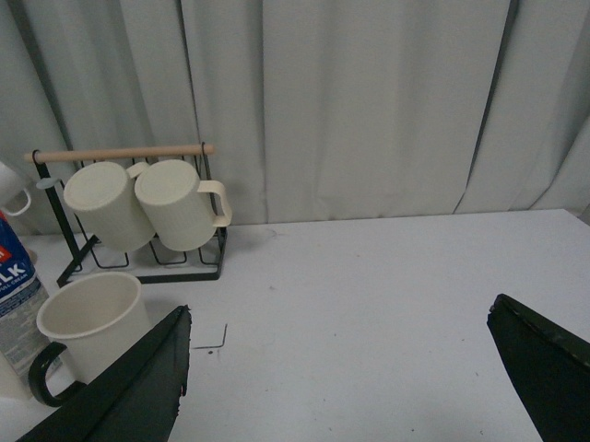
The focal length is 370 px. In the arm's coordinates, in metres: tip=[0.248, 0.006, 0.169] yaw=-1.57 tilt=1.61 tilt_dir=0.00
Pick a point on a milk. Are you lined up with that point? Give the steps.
Milk: pixel (17, 319)
Going straight down, the gripper lands: below the picture
Error right in the picture ~ -0.267 m
Error up in the picture ~ 0.177 m
Picture right, in the arm's axes = (cos(yaw), sin(yaw)) = (cos(-1.57), sin(-1.57)) = (0.001, -1.000)
Picture up, in the arm's axes = (-sin(yaw), cos(yaw)) = (1.000, 0.001)
Move = error right * picture right + error up * picture up = -0.267 * (0.001, -1.000) + 0.177 * (1.000, 0.001) = (0.177, 0.267) m
Goal = tip + move = (0.248, 0.006) + (0.177, 0.267) = (0.425, 0.273) m
Length of the move = sqrt(0.177**2 + 0.267**2) = 0.320 m
Lined up (within 0.02 m)? 0.320 >= 0.02, so no
